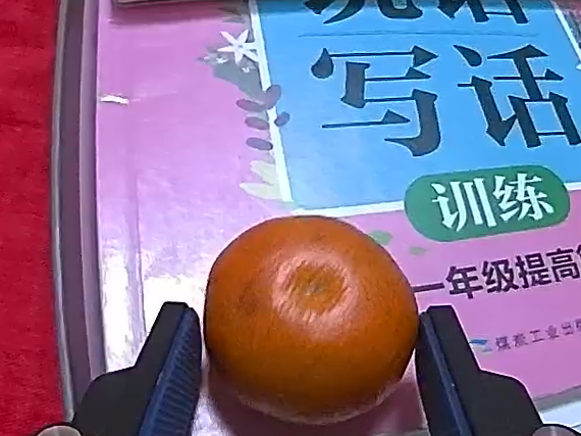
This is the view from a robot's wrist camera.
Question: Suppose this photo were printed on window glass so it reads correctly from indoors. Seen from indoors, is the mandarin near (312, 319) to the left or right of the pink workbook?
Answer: Left.

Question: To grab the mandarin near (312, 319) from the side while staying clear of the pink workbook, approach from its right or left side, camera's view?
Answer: Left.

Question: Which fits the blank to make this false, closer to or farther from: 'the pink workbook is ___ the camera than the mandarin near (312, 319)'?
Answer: Closer to.

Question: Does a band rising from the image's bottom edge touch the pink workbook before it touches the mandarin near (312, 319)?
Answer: No.

